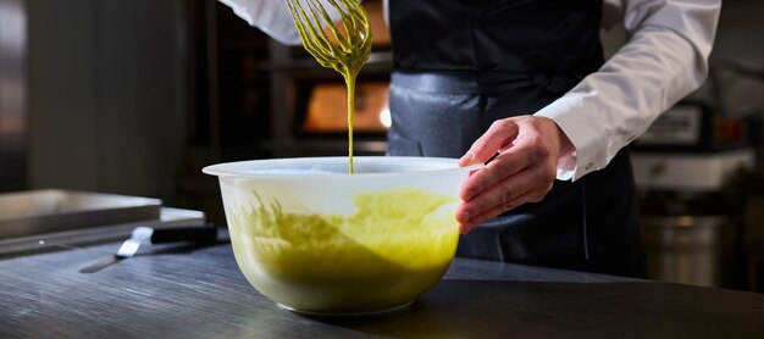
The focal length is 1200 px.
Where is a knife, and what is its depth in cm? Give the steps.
Position in the image: (155, 239)
Edge pixels: (79, 270), (214, 224)
Apparent size = sqrt((214 - 79)^2 + (270 - 224)^2) = 143 px
True size: about 18.1 cm
Depth = focal length * true size / apparent size = 1200 * 18.1 / 143 = 151.9 cm
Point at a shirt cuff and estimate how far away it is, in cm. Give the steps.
Position in the image: (577, 137)
Edge pixels: (566, 94), (587, 172)
Apparent size = sqrt((587 - 566)^2 + (172 - 94)^2) = 81 px
True size: about 9.4 cm
Depth = focal length * true size / apparent size = 1200 * 9.4 / 81 = 139.3 cm
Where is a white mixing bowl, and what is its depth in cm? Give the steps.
Position in the image: (342, 229)
Edge pixels: (230, 227), (457, 229)
Apparent size = sqrt((457 - 230)^2 + (229 - 227)^2) = 227 px
True size: about 21.5 cm
Depth = focal length * true size / apparent size = 1200 * 21.5 / 227 = 113.7 cm
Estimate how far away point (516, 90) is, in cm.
161.9
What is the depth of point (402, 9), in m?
1.711
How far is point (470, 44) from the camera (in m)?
1.645
